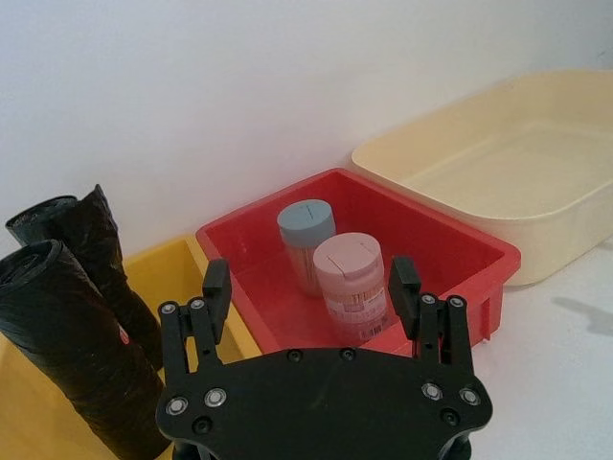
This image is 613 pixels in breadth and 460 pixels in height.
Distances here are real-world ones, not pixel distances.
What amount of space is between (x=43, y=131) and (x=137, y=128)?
76 mm

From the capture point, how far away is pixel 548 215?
0.291m

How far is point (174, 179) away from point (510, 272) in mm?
322

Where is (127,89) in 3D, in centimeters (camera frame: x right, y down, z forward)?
(-16.5, -13.2, 34.7)

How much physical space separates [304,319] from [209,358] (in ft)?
0.749

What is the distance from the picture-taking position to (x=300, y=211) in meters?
0.355

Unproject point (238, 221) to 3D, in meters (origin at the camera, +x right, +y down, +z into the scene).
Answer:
(-0.073, -0.011, 0.415)

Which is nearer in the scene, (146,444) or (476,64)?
(146,444)

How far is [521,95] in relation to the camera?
0.584 meters

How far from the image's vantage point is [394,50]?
476 millimetres

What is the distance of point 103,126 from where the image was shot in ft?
1.135

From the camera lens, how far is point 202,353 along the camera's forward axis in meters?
0.133

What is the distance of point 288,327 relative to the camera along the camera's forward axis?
0.349 meters

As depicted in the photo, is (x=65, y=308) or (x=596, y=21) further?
(x=596, y=21)

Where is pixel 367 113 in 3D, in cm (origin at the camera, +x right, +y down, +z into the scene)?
(8.1, -15.4, 49.1)

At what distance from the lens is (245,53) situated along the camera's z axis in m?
0.390

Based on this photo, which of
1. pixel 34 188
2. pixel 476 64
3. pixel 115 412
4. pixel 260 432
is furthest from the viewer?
pixel 476 64

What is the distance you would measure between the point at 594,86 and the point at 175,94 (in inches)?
21.70

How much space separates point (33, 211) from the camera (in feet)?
0.869

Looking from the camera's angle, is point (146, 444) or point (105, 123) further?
point (105, 123)

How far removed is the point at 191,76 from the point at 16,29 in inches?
5.41

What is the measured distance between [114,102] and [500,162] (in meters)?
0.498

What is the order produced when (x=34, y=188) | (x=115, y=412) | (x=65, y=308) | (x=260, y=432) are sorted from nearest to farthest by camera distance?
(x=260, y=432) < (x=65, y=308) < (x=115, y=412) < (x=34, y=188)
